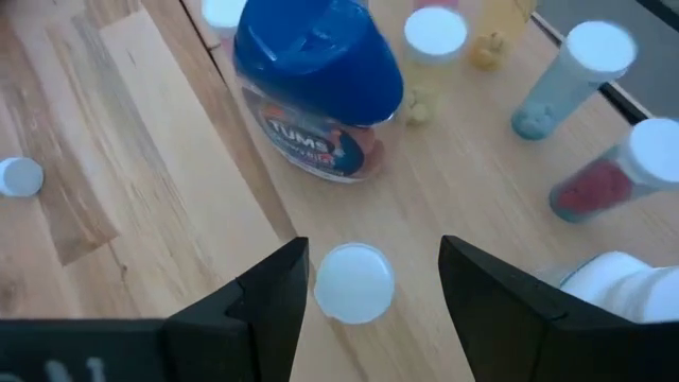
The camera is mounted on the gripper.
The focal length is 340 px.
[INFO] required lateral move for the small white-capped bottle at <592, 62>: right
[INFO] TCP-closest the yellow bottle at <491, 42> or the large blue-lidded bottle at <314, 62>: large blue-lidded bottle
[INFO] the small white-capped bottle at <592, 62> along-axis offset from the gripper tips (centimetres): 5.3
